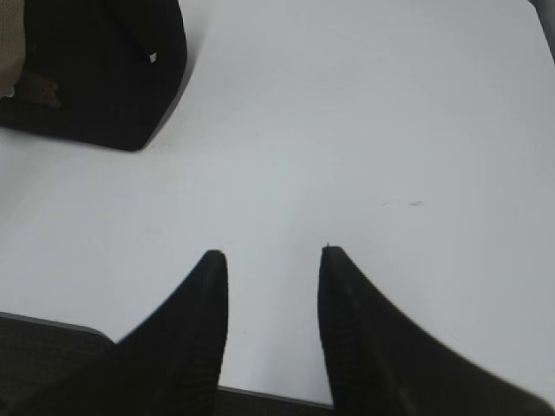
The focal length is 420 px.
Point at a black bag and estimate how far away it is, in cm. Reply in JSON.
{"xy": [105, 70], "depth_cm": 38.4}
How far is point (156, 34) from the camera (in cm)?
40.9
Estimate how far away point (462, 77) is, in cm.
51.2
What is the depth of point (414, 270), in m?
0.365
